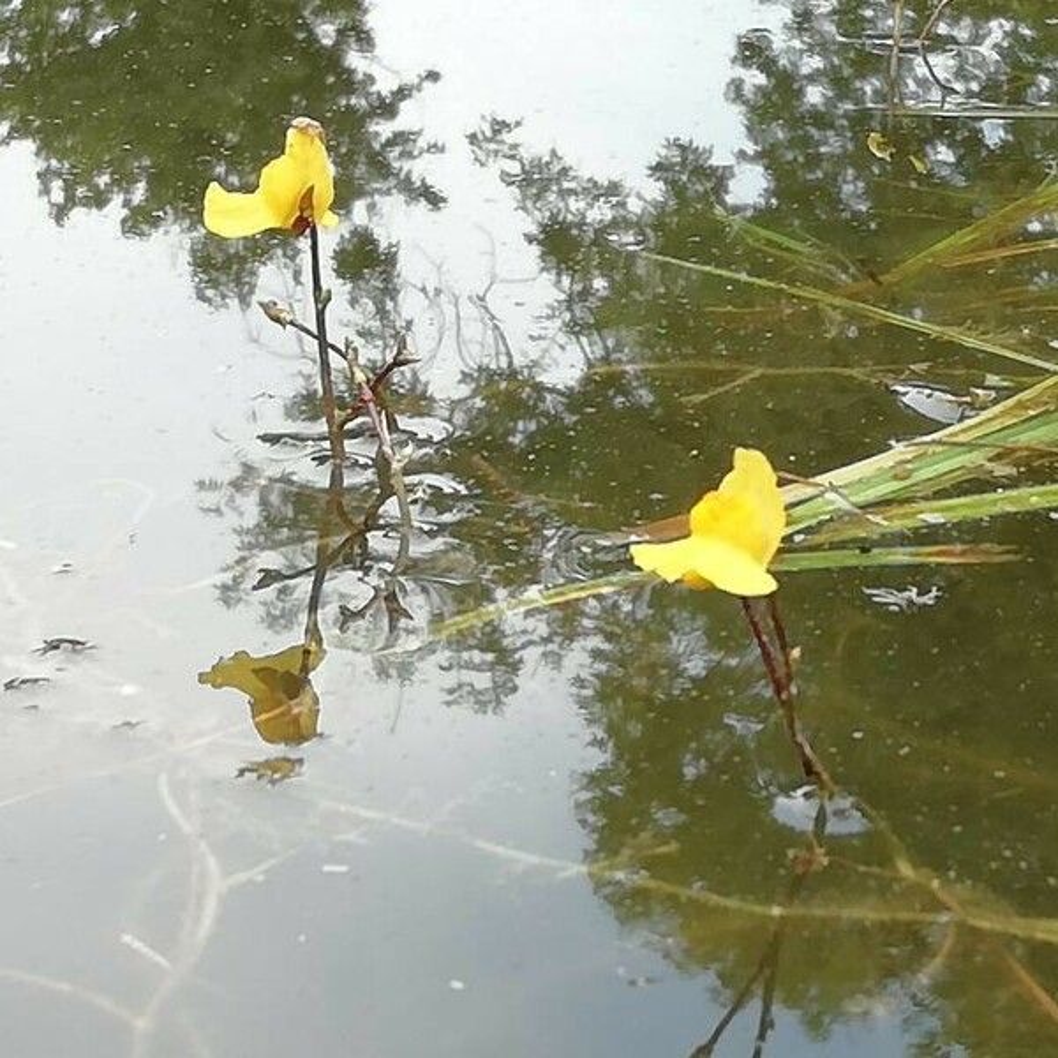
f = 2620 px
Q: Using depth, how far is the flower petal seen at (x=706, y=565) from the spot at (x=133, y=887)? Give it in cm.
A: Straight line: 9 cm.
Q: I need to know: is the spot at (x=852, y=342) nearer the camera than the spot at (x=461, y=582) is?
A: no
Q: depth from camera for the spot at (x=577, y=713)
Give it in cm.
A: Close to 38 cm.
